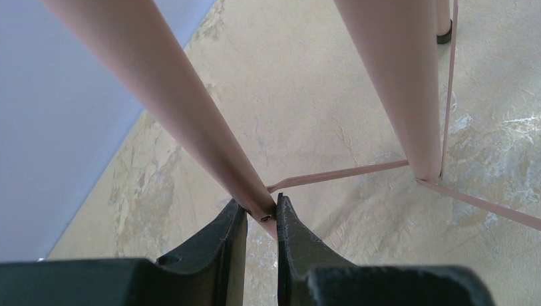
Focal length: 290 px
So how far away from us is pixel (333,86) in this picture in mm? A rough figure will do. -> 305 mm
So how far away from us is pixel (36,56) in this picture in mm? A rough figure will do. -> 380 mm
So how far away from us is pixel (466,212) in this picture in mm? A rough figure will do. -> 216 mm
So how far away from us is pixel (357,63) in this picture in mm? A rough figure will do. -> 297 mm
